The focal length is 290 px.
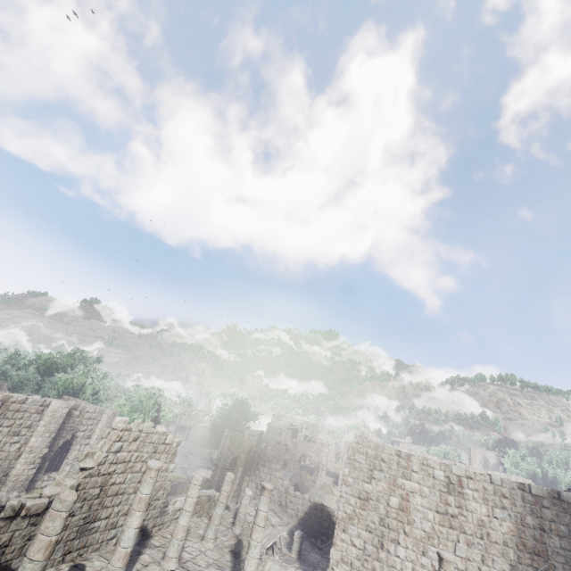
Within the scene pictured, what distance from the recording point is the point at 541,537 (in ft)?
37.8

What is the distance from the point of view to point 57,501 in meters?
7.56

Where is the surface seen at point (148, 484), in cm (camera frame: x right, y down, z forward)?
(-504, 734, 1052)

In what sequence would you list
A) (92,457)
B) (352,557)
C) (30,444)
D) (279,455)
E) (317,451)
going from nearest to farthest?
(92,457) → (352,557) → (30,444) → (279,455) → (317,451)

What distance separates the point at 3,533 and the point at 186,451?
62.9m

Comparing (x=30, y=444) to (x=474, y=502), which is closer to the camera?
(x=474, y=502)

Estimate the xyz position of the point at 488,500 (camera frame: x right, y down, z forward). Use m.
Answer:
(8.89, 9.40, 12.51)

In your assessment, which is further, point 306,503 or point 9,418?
point 306,503

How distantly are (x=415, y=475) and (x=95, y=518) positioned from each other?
13986mm

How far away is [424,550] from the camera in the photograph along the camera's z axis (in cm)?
1224

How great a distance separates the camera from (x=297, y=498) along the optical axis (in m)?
22.4

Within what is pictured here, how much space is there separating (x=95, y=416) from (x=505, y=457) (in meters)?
92.1

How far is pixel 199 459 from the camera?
59.5 metres

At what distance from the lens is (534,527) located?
38.4 ft

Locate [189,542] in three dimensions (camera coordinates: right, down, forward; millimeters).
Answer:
(-5008, 13392, 14906)

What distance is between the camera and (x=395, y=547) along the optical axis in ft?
41.0

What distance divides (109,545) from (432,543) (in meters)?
13.8

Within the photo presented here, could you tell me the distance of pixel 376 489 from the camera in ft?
44.8

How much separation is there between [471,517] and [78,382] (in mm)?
37578

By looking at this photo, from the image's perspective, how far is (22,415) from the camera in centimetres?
1911

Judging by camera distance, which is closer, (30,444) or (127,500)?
(127,500)

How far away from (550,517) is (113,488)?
1826 cm

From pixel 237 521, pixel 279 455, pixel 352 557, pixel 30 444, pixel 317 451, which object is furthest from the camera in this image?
pixel 317 451
